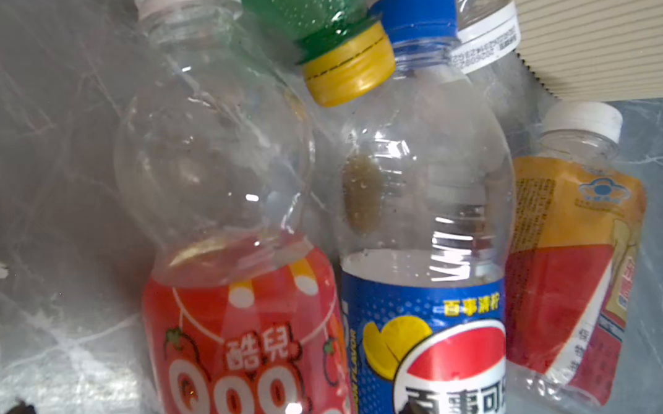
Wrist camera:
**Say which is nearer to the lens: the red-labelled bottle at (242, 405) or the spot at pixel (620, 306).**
red-labelled bottle at (242, 405)

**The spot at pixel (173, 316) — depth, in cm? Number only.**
10.5

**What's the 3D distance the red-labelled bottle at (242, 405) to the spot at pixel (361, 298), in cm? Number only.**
6.6

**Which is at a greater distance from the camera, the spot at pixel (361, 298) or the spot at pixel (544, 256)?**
spot at pixel (544, 256)

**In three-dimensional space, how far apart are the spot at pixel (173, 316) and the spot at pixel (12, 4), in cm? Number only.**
10.6

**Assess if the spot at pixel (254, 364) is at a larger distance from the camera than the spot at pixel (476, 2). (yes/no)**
no

